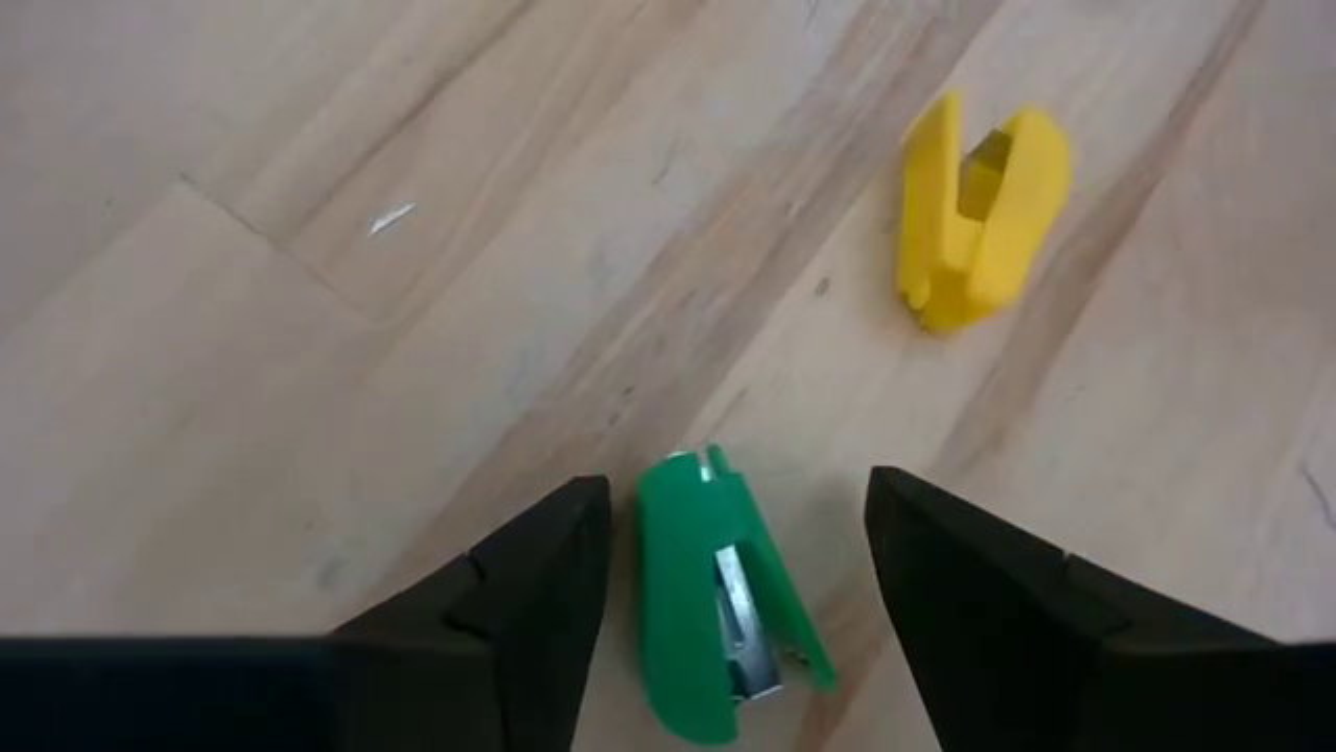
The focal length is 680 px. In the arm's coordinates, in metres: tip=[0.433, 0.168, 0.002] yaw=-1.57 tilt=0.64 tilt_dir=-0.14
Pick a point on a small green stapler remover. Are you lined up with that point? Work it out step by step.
Small green stapler remover: pixel (719, 596)
Going straight down, the gripper lands at: (735, 493)
Gap right in the image ≈ -0.005 m
Gap up in the image ≈ -0.015 m
Image right, in the arm's axes = (cos(yaw), sin(yaw)) = (cos(-1.57), sin(-1.57)) = (0.001, -1.000)
Image up, in the arm's axes = (-sin(yaw), cos(yaw)) = (1.000, 0.001)
Move = gap right * image right + gap up * image up = -0.005 * (0.001, -1.000) + (-0.015) * (1.000, 0.001) = (-0.015, 0.005) m
Goal = tip + move = (0.433, 0.168) + (-0.015, 0.005) = (0.418, 0.173) m
Length of the move = sqrt((-0.015)^2 + 0.005^2) = 0.016 m
Lined up (within 0.02 m)? 0.016 < 0.02, so yes
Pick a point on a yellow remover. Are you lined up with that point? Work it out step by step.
Yellow remover: pixel (975, 209)
Going straight down, the gripper lands at: (735, 493)
Gap right in the image ≈ 0.041 m
Gap up in the image ≈ 0.048 m
Image right, in the arm's axes = (cos(yaw), sin(yaw)) = (cos(-1.57), sin(-1.57)) = (0.001, -1.000)
Image up, in the arm's axes = (-sin(yaw), cos(yaw)) = (1.000, 0.001)
Move = gap right * image right + gap up * image up = 0.041 * (0.001, -1.000) + 0.048 * (1.000, 0.001) = (0.048, -0.041) m
Goal = tip + move = (0.433, 0.168) + (0.048, -0.041) = (0.481, 0.127) m
Length of the move = sqrt(0.048^2 + (-0.041)^2) = 0.063 m
Lined up (within 0.02 m)? 0.063 >= 0.02, so no
